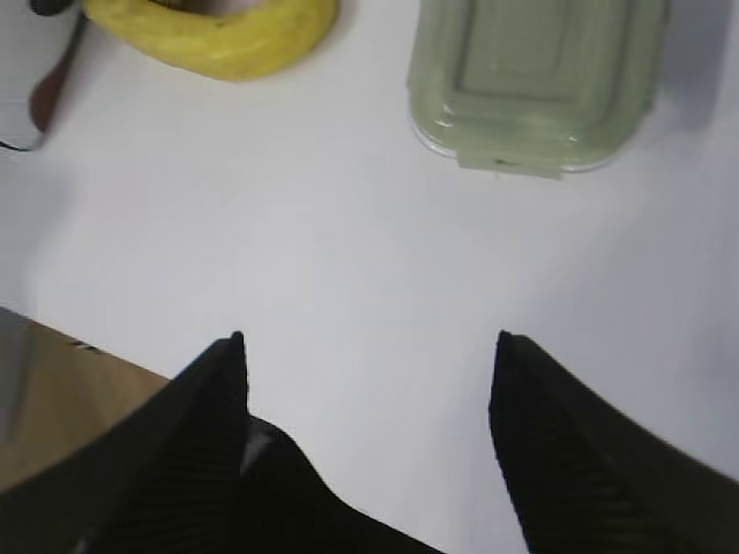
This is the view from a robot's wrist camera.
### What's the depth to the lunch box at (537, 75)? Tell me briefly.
24.3 centimetres.

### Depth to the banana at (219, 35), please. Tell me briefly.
Around 32.8 centimetres.

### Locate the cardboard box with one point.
I'd need a view that shows the cardboard box, and this one doesn't.

